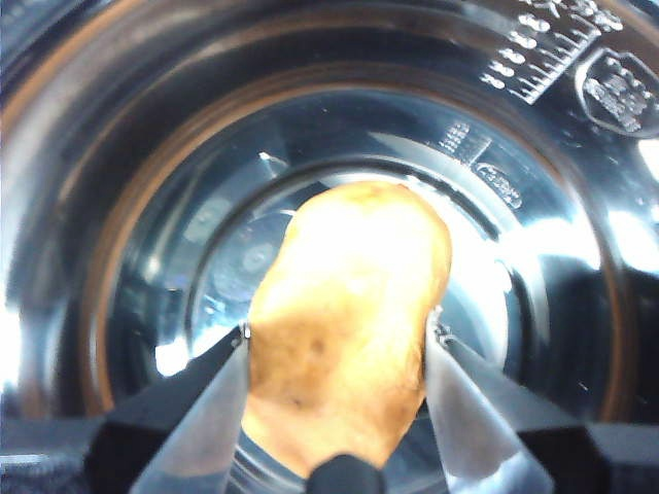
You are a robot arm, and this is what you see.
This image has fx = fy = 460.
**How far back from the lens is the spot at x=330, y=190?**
0.140 metres.

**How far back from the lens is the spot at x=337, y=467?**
0.076 metres.

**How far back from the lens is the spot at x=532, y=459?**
0.075 metres.

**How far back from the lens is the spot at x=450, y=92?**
0.153 metres.

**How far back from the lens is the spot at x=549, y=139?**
0.147 metres.

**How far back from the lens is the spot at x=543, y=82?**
0.131 metres.

